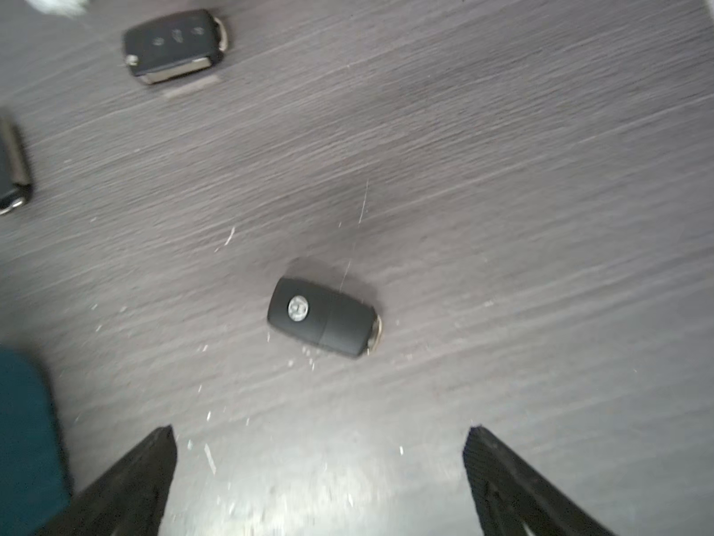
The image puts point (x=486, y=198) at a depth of 20.1 cm.
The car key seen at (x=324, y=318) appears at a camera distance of 17.9 cm.
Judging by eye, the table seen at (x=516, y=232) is 19.9 cm from the camera.
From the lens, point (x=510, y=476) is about 7.6 cm away.
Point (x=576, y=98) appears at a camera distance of 20.5 cm.
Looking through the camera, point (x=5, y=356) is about 17.3 cm away.
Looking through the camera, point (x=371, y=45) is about 20.8 cm away.
